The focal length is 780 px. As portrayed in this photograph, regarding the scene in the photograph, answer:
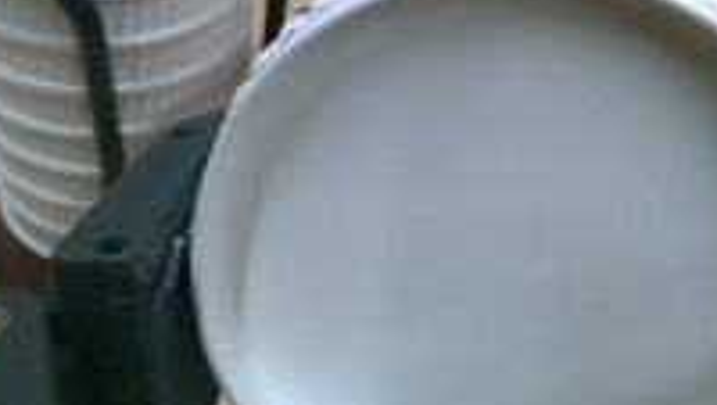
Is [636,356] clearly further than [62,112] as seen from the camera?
No

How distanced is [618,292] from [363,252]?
24 mm

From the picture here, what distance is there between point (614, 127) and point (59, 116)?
0.16m

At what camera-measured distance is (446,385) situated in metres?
0.08

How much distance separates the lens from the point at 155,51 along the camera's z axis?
18.8 cm

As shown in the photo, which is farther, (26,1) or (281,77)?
(26,1)

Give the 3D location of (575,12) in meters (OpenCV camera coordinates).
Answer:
(0.018, -0.016, 0.062)

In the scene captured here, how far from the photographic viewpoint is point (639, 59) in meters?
0.06

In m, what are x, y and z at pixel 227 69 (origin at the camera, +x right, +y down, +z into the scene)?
(-0.035, -0.036, 0.212)

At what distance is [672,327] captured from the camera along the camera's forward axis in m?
0.07

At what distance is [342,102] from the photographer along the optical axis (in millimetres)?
68

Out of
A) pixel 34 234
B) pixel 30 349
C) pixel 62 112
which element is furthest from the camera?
pixel 34 234

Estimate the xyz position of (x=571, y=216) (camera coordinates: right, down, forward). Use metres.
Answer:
(0.020, 0.001, 0.070)

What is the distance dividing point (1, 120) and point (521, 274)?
175 millimetres

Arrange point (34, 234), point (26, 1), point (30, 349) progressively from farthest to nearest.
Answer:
point (34, 234), point (26, 1), point (30, 349)

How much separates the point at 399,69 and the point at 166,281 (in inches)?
1.17

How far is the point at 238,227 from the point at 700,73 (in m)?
0.04

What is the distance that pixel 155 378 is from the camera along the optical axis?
0.07m

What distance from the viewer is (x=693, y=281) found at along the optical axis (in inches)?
2.80

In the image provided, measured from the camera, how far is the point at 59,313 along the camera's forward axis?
7.1 cm

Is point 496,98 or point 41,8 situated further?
point 41,8

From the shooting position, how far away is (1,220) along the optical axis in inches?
10.00

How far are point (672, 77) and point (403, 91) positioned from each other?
0.077ft
